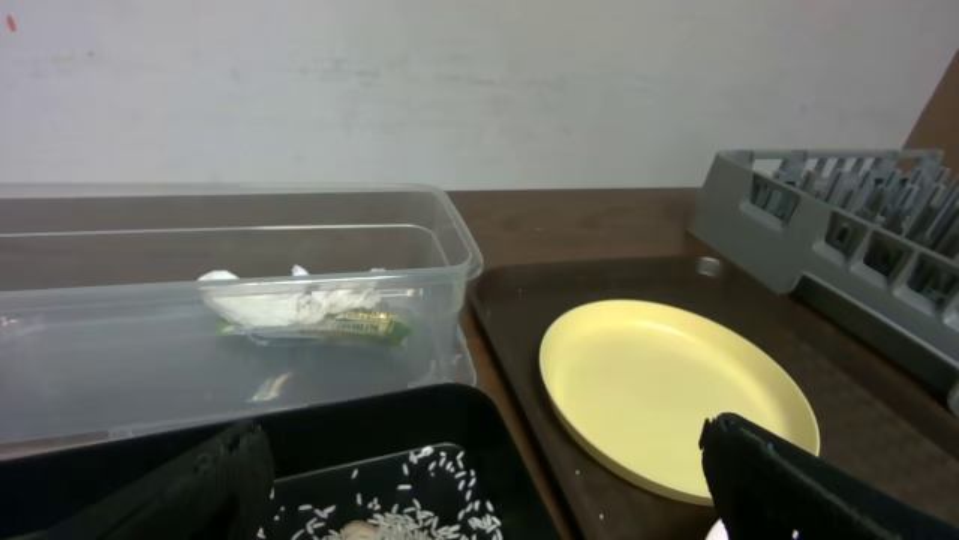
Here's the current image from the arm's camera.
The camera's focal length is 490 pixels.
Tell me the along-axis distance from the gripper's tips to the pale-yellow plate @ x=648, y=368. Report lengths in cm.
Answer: approx. 22.8 cm
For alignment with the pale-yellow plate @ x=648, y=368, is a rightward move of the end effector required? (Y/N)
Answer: Y
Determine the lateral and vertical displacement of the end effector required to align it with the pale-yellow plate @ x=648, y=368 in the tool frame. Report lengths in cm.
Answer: right: 12.5 cm and down: 15.6 cm
